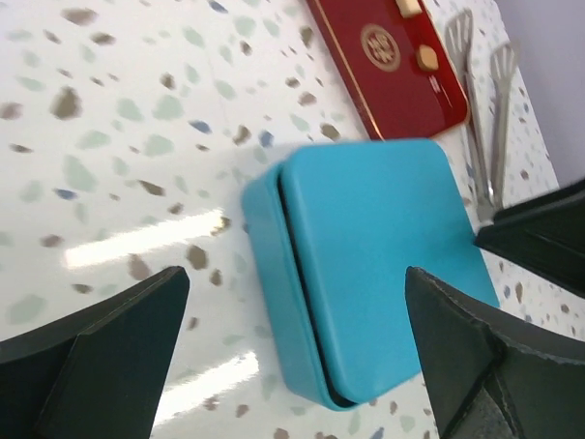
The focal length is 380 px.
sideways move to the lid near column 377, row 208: Right: 5.7 centimeters.
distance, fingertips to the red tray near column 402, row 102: 33.8 centimeters.
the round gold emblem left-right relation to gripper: Right.
